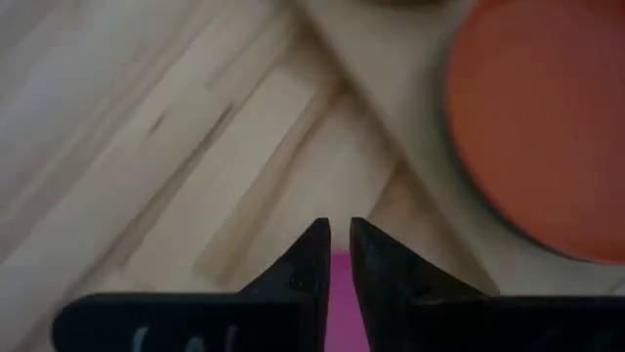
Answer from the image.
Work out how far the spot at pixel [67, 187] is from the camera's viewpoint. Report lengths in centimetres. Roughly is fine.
23 cm

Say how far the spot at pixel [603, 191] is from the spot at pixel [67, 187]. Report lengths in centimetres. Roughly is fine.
39 cm

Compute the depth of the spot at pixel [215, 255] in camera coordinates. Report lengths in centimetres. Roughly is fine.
24 cm

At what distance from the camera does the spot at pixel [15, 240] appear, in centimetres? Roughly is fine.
22 cm

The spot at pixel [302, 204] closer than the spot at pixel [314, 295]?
no

